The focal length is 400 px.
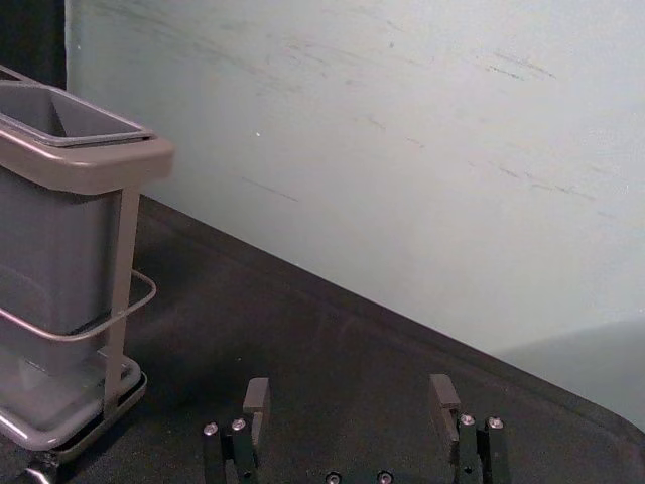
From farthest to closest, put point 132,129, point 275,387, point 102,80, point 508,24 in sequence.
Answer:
point 102,80 → point 508,24 → point 275,387 → point 132,129

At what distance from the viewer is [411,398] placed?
0.32 metres

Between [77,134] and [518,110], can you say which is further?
[518,110]

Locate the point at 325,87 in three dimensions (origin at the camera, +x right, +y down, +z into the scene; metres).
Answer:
(0.005, -0.255, 0.650)

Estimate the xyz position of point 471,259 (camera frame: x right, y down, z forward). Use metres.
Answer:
(0.254, 0.029, 0.675)

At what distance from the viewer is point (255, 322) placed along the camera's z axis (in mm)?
339

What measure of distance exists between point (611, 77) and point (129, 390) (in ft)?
2.18

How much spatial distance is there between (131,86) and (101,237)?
0.71 m

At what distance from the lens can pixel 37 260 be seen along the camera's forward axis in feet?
0.54

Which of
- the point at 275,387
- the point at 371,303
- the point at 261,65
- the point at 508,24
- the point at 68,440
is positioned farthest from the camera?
the point at 261,65

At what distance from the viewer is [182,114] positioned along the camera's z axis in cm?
74.5

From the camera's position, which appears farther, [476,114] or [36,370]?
[476,114]

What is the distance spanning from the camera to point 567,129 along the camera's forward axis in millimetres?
567

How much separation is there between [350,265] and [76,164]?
0.64 metres

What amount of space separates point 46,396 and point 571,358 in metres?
0.76

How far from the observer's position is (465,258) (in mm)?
678

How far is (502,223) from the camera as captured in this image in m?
0.64

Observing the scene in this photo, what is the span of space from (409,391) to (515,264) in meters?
0.42

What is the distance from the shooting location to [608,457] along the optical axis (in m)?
0.33

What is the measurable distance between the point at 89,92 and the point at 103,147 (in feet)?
2.62

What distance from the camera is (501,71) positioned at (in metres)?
0.57

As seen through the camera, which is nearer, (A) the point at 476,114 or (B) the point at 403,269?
(A) the point at 476,114

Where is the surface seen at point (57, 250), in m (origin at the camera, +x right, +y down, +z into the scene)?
(-0.107, 0.003, 0.159)
